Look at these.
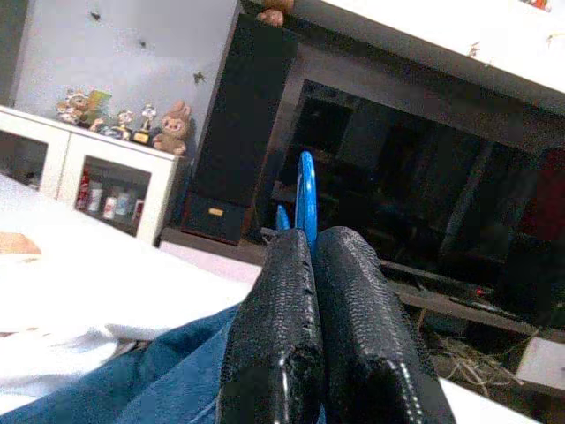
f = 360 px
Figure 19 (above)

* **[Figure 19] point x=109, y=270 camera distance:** 54.2 centimetres
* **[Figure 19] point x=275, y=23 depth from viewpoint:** 127.7 centimetres
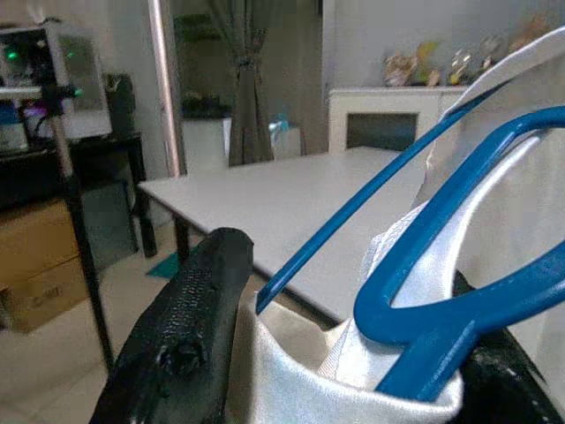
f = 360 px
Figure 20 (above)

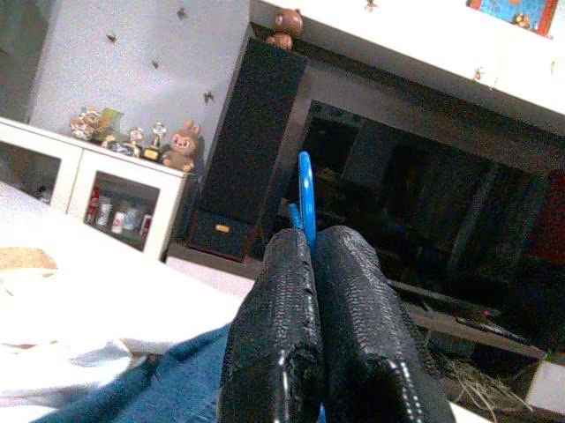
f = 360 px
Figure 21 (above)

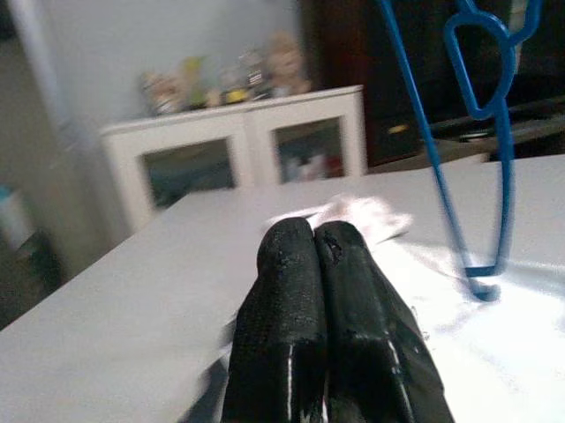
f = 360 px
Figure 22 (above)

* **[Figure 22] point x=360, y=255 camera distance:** 7.7 centimetres
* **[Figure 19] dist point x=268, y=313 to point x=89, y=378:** 28.4 centimetres
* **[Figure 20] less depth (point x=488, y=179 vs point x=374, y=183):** point x=488, y=179
